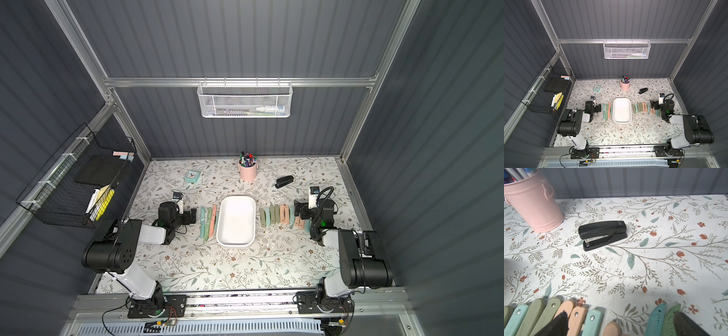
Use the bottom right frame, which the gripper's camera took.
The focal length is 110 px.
Lining my fingers up with the stapler at 602,234 takes a sideways move of 1.8 inches left.
In camera coordinates, the stapler at 602,234 has a depth of 9.2 inches.
The up/down move of the end effector in its own frame that lines it up with the stapler at 602,234 is 0.8 inches up.
